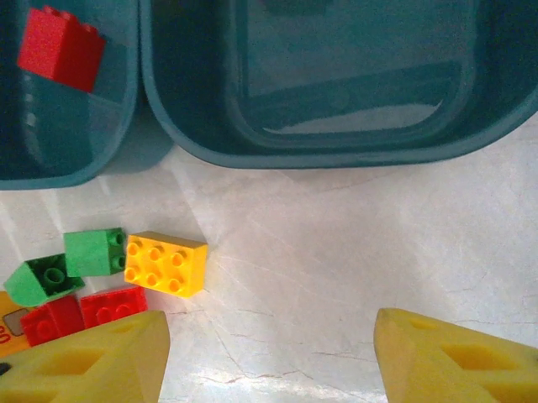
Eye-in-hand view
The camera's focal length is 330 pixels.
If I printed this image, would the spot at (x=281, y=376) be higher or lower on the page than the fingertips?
lower

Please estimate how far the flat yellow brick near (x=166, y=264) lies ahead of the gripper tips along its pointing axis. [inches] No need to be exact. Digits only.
4

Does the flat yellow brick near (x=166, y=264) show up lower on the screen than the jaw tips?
no

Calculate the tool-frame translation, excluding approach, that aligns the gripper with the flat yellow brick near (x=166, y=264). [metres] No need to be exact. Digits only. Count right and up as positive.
-0.06, -0.05

